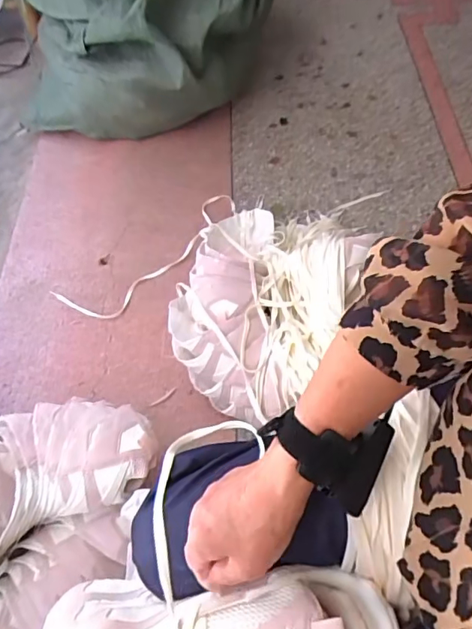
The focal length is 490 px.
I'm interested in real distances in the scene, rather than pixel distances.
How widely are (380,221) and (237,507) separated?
896 mm

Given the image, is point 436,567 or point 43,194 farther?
point 43,194

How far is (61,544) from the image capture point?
2.319ft

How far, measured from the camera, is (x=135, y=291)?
1050 mm

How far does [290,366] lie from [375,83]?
1032 mm

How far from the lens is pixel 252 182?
1.190 meters

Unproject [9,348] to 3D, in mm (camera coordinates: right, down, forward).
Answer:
(-449, 65, 1001)

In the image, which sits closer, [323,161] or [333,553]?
[333,553]

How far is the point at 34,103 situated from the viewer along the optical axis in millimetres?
1248

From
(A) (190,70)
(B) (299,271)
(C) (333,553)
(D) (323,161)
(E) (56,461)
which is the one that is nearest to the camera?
(C) (333,553)

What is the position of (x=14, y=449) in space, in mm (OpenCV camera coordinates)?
(-299, 182, 691)

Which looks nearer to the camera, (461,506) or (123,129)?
(461,506)

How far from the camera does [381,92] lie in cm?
135.7

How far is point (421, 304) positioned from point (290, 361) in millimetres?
471

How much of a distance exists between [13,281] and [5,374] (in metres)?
0.214

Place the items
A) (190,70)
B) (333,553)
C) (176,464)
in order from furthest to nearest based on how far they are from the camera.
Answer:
(190,70) → (176,464) → (333,553)

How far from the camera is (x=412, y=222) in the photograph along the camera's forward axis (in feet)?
3.538

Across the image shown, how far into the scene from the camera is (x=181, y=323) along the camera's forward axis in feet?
3.069

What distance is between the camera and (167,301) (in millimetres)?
1018

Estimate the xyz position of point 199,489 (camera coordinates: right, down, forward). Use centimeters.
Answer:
(-3.2, 15.2, 44.4)

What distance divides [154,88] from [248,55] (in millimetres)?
300

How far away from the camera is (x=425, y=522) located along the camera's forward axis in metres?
0.333

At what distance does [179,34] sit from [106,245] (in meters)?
0.478
